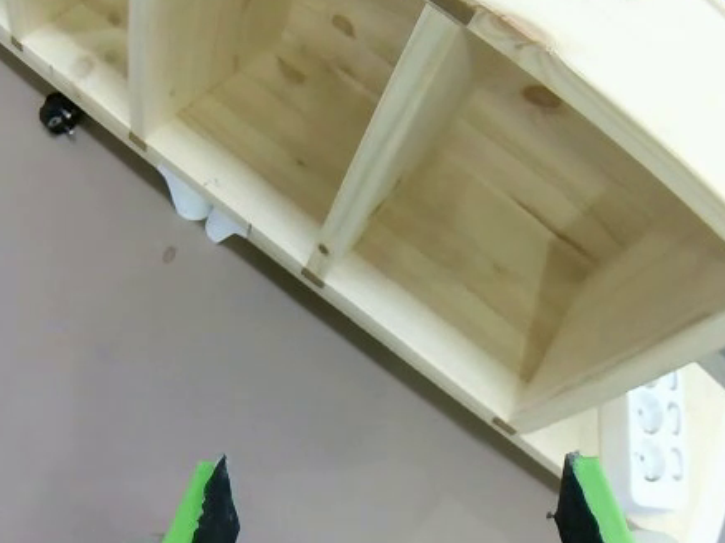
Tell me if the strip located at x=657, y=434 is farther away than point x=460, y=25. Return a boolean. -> True
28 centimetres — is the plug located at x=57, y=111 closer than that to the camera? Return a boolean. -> False
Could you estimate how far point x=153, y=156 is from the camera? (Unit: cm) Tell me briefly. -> Point x=153, y=156 appears at a camera distance of 47.5 centimetres.
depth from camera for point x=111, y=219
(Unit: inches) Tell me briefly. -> The distance from the camera to point x=111, y=219 is 19.7 inches.
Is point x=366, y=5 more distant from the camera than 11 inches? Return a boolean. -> True
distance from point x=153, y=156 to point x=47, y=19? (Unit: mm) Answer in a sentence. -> The segment joining point x=153, y=156 and point x=47, y=19 has a length of 198 millimetres.
